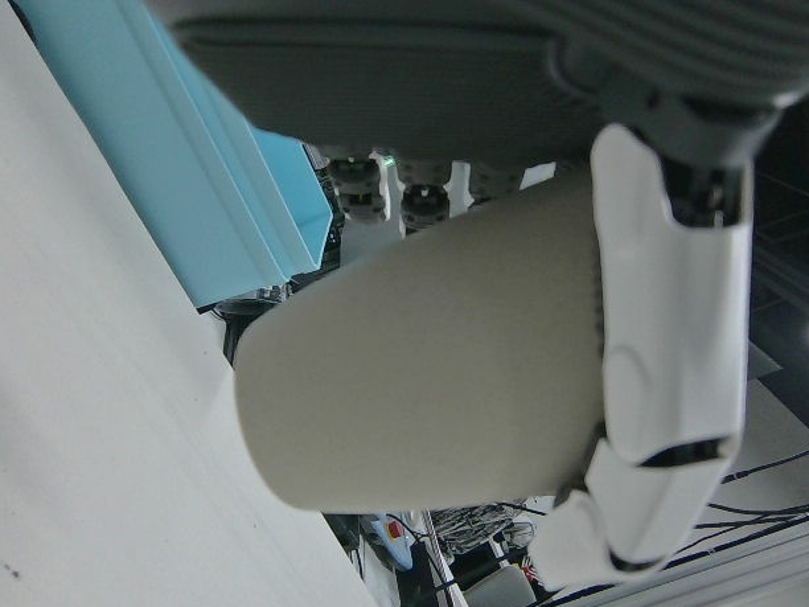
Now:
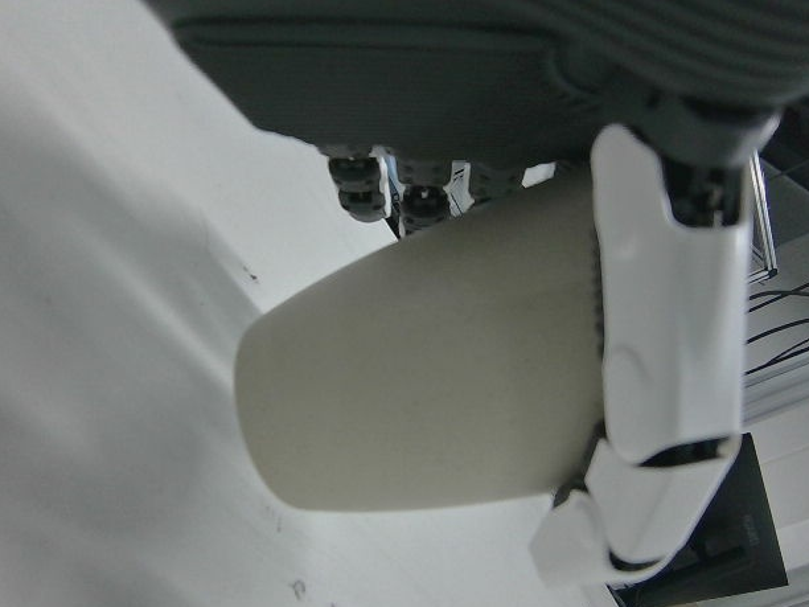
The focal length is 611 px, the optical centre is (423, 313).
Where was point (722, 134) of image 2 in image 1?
on the gripper
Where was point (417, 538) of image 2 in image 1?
out of view
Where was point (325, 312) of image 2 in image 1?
moved
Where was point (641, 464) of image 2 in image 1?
on the gripper
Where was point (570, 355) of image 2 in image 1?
moved
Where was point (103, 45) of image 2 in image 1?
out of view
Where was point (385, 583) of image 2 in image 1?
out of view
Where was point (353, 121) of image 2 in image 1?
on the gripper
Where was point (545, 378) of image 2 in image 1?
moved
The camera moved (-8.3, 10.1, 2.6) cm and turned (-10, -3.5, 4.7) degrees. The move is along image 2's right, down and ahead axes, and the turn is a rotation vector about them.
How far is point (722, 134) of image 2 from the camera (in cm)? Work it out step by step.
Match in image 1: it moves with the camera, so can't triangulate
Estimated depth ≈ 6.8 cm
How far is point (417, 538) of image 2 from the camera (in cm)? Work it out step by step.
Match in image 1: out of view, so can't triangulate
Estimated depth ≈ 33.7 cm
